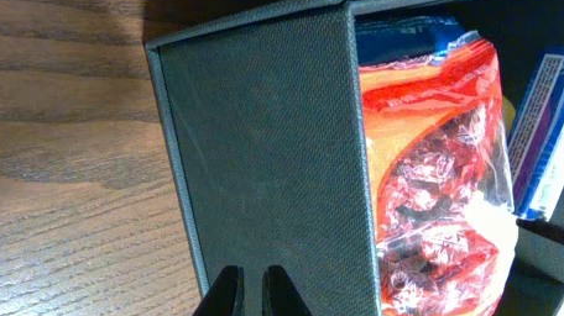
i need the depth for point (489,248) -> 16.1 centimeters
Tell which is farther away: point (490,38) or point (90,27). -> point (490,38)
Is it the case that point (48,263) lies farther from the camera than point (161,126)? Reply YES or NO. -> NO
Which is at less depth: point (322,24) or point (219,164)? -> point (322,24)
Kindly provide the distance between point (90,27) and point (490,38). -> 20.8 centimeters
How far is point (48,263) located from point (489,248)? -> 15.7 centimeters
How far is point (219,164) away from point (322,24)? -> 6.1 centimeters
